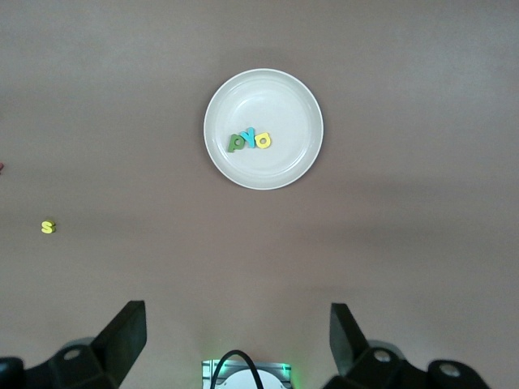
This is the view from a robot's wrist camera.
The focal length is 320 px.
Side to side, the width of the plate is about 198 mm.
